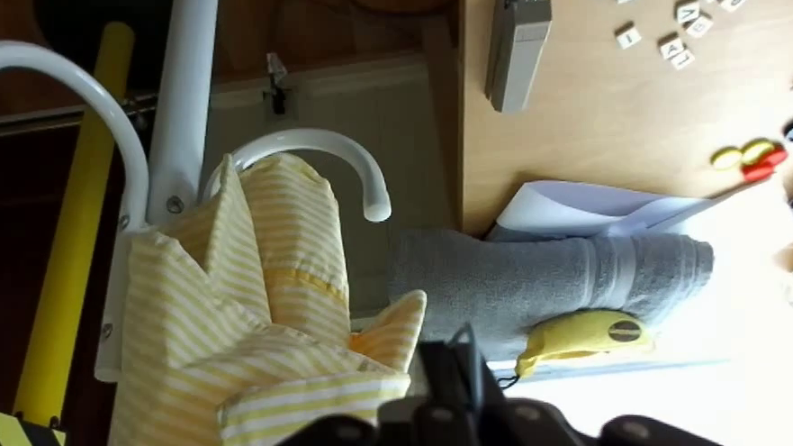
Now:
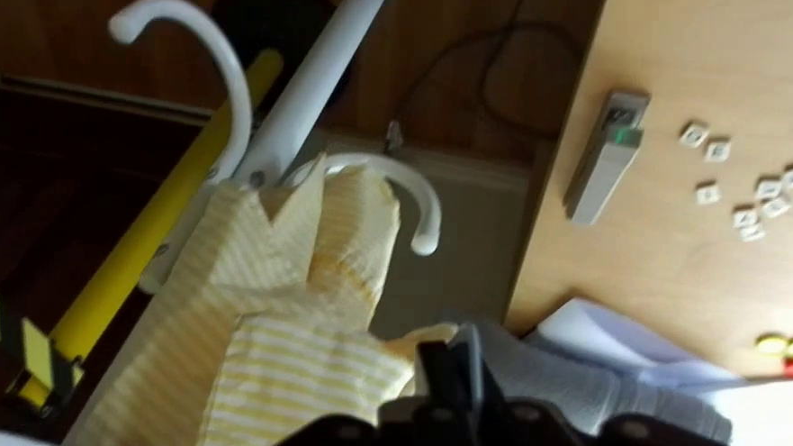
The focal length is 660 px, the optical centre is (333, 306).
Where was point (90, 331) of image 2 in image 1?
[53, 389]
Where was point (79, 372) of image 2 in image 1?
[61, 433]
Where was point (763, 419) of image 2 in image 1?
[736, 228]
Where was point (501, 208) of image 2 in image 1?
[408, 102]
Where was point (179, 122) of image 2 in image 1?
[47, 128]
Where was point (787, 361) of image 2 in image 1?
[744, 169]
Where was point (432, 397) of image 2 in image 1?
on the gripper
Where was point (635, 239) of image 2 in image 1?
[569, 105]
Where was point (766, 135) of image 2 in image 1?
out of view
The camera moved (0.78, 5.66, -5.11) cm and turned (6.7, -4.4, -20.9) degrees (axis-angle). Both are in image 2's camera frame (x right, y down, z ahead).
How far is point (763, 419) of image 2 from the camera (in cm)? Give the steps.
Same point in image 1: (736, 228)
Lens distortion: small
Corrected for the turn = (736, 228) rotated by (-6.7, 4.4, 20.9) degrees = (798, 469)
Parallax in y = 469 - 419 = 50 px
Pixels from centre = 469 - 306 = 163 px
Depth = (focal length * move down - pixels from centre * move ahead) / parallax = (660 * 5.66 - 163 * (-5.11)) / 50 = (3735.6 - (-832.93)) / 50 = 4568.53 / 50 = 91.4 cm
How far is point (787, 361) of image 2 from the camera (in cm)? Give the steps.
Same point in image 1: (744, 169)
Lens distortion: small
Corrected for the turn = (744, 169) rotated by (-6.7, 4.4, 20.9) degrees = (825, 413)
Parallax in y = 413 - 361 = 52 px
Pixels from centre = 413 - 306 = 107 px
Depth = (focal length * move down - pixels from centre * move ahead) / parallax = (660 * 5.66 - 107 * (-5.11)) / 52 = (3735.6 - (-546.77)) / 52 = 4282.37 / 52 = 82.4 cm
